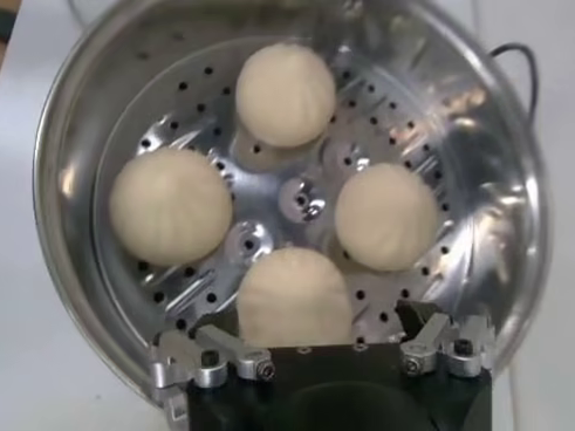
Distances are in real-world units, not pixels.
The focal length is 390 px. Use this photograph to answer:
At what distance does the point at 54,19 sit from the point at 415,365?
53.4 cm

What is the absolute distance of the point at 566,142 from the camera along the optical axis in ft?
1.53

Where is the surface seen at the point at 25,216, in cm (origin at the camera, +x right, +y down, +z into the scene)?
(-26.3, 0.1, 39.1)

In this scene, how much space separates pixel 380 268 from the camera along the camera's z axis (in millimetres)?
257

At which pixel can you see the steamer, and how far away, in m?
(483, 141), 0.276 m

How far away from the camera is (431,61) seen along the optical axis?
0.934ft

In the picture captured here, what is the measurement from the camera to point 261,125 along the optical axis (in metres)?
0.26

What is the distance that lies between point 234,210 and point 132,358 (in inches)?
4.49

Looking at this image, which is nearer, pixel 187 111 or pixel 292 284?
pixel 292 284

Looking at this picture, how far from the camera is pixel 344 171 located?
11.43 inches

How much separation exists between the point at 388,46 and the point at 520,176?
0.447 feet

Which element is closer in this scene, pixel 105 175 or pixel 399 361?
pixel 399 361

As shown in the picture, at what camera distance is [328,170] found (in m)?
0.29

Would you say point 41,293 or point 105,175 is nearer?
point 105,175

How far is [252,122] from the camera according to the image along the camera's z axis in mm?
262

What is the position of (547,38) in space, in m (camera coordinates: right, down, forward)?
(0.342, -0.233, 0.497)

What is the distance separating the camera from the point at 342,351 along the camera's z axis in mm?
161

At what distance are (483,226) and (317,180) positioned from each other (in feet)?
0.41
